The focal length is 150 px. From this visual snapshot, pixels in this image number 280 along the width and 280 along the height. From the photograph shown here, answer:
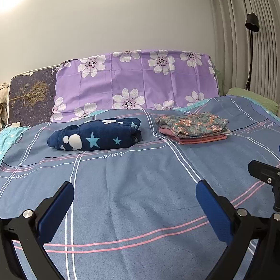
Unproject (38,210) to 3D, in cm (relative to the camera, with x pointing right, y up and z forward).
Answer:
(-5.9, -4.2, 6.4)

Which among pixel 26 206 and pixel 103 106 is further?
pixel 103 106

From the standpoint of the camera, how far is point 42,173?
1.280 ft

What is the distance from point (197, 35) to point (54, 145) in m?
1.630

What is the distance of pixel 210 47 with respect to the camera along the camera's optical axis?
1.275 m

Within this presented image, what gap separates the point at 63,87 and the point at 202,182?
120.8cm

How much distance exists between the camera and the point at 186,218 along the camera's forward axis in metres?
0.244

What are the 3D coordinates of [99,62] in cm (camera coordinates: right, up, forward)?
(-32.5, 63.9, 105.5)

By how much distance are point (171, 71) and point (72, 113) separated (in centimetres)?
85.9

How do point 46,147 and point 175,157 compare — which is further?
point 46,147

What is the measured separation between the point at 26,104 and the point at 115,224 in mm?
1219

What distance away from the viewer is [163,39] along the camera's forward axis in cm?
115.5

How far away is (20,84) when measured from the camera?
911 mm

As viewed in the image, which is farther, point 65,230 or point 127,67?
point 127,67

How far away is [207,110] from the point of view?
32.62 inches

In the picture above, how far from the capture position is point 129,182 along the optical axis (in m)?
0.343

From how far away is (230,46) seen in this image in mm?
1087
